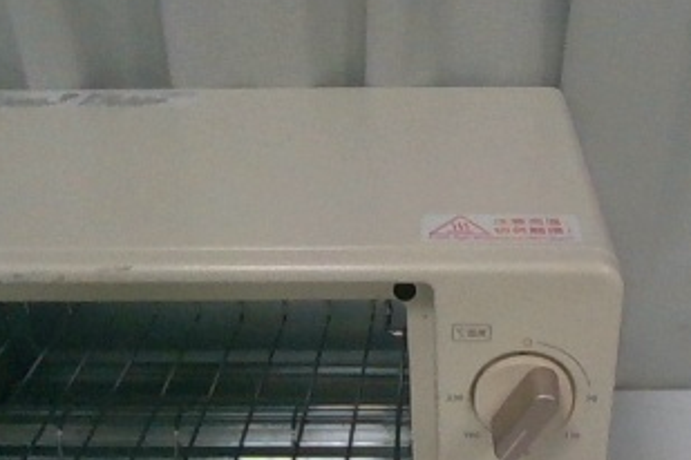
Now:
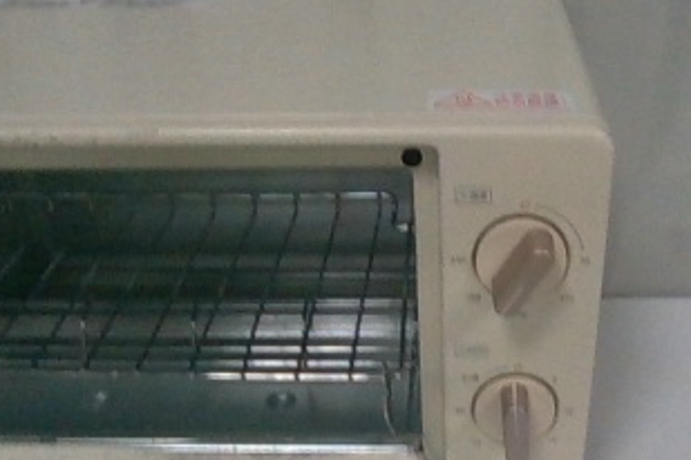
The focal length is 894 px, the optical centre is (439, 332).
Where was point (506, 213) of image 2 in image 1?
[507, 350]
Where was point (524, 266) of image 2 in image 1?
[526, 412]
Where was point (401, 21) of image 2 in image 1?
[395, 122]
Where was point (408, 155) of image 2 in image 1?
[400, 288]
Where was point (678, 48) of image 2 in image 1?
[685, 141]
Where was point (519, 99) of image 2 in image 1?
[520, 225]
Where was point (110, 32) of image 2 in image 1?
[88, 136]
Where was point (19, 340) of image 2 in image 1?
out of view
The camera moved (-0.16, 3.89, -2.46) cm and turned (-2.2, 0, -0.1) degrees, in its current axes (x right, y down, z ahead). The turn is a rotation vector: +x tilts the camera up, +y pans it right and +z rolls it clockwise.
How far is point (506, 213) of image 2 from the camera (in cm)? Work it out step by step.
Match in image 1: (507, 350)
Lens distortion: small
Corrected for the turn = (507, 350) rotated by (2.2, 0, 0.1) degrees = (507, 316)
Disparity in y = 316 - 213 = 103 px
Pixels from centre = 316 - 332 = -16 px
Depth = (focal length · move down - pixels from centre · move ahead) / disparity = (894 · 3.89 - (-16) · (-2.46)) / 103 = (3477.66 - 39.36) / 103 = 3438.3 / 103 = 33.4 cm
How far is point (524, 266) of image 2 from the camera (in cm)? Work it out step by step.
Match in image 1: (526, 412)
Lens distortion: small
Corrected for the turn = (526, 412) rotated by (2.2, 0, 0.1) degrees = (526, 378)
Disparity in y = 378 - 266 = 112 px
Pixels from centre = 378 - 332 = 46 px
Depth = (focal length · move down - pixels from centre · move ahead) / disparity = (894 · 3.89 - 46 · (-2.46)) / 112 = (3477.66 - (-113.16)) / 112 = 3590.82 / 112 = 32.1 cm
